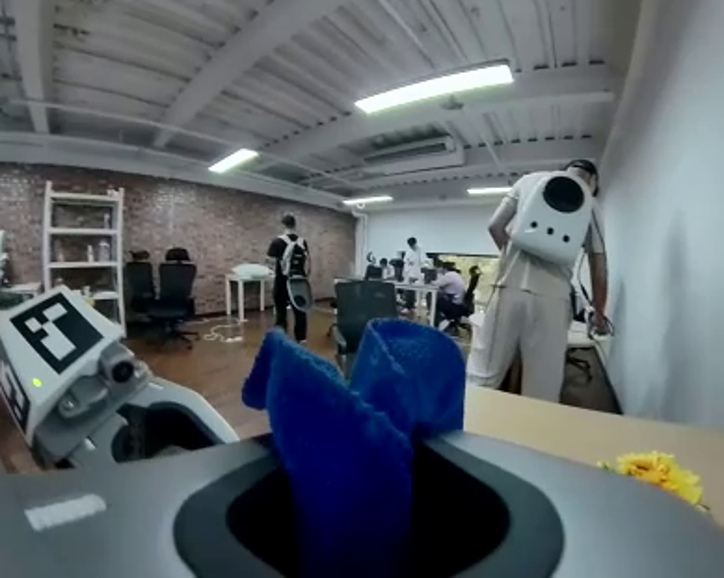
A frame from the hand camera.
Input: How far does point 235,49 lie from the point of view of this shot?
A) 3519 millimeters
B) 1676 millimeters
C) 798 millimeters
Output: B
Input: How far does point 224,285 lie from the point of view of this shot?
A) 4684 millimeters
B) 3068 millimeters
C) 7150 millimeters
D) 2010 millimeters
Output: A
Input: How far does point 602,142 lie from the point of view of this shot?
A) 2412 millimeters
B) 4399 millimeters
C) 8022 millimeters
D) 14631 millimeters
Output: A
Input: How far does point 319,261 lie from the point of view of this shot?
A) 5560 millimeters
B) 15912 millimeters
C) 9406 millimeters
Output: A
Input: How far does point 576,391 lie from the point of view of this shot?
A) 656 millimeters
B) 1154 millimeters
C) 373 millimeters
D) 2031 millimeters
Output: D
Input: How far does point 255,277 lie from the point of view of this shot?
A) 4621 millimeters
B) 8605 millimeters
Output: A
